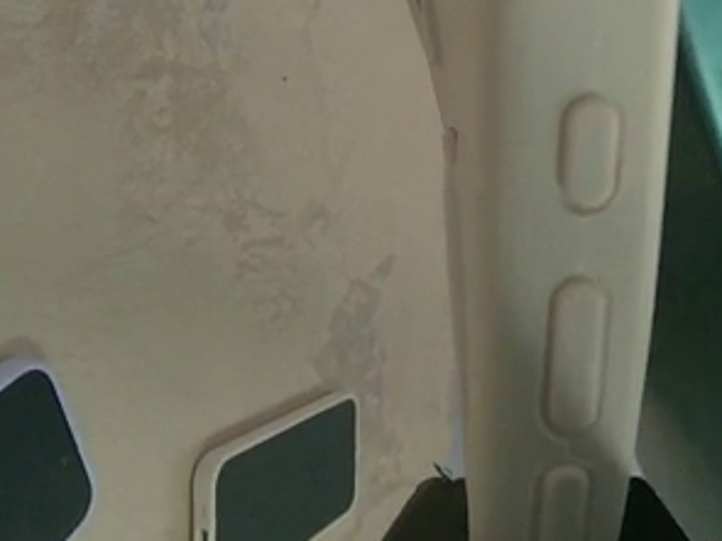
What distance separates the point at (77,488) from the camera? The point at (77,488) sits about 15.4 inches away.
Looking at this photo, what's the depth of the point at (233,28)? The depth is 18.6 inches.
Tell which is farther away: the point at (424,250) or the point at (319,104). That's the point at (424,250).
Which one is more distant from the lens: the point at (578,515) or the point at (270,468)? The point at (270,468) is the more distant one.
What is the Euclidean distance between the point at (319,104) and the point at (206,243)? It comes to 5.0 inches.
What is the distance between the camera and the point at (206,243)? I'd say 18.5 inches.
